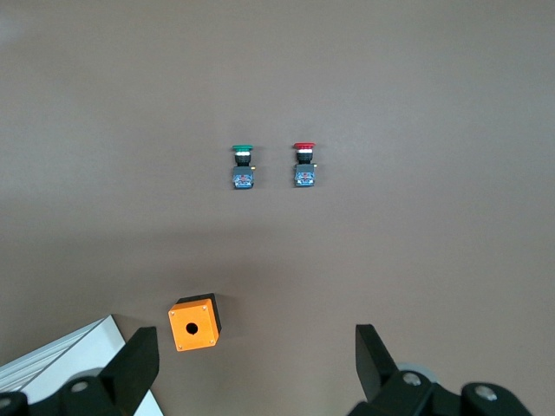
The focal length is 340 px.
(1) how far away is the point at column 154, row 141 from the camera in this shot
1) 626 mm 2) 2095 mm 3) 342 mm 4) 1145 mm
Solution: 1) 626 mm
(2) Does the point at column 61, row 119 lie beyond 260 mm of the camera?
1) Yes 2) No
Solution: 1) Yes
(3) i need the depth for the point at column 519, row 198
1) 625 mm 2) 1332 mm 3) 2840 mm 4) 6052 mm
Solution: 1) 625 mm
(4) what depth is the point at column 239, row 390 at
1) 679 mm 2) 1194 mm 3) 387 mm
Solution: 1) 679 mm
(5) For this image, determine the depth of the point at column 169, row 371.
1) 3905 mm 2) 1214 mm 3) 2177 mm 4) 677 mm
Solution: 4) 677 mm
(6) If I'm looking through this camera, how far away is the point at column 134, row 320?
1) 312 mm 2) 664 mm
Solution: 2) 664 mm
